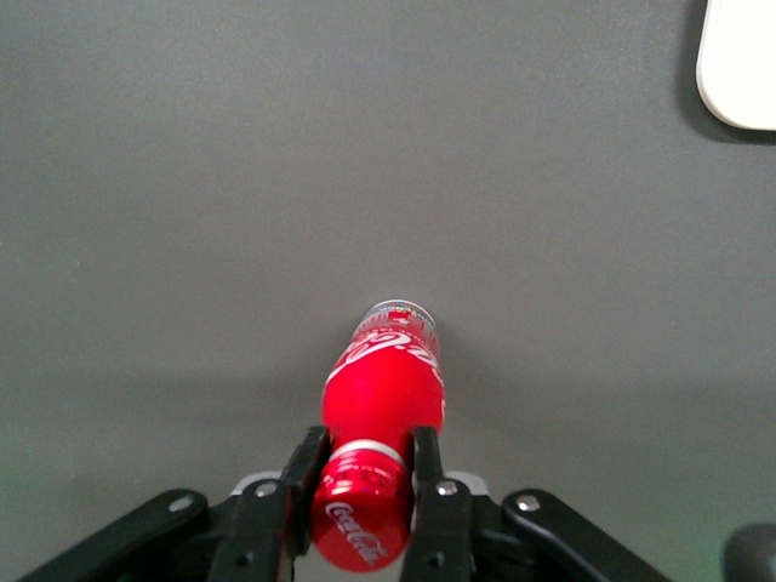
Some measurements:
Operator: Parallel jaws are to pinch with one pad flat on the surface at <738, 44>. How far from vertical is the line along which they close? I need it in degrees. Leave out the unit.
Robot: 1
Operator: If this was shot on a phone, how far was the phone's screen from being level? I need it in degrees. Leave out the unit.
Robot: 11
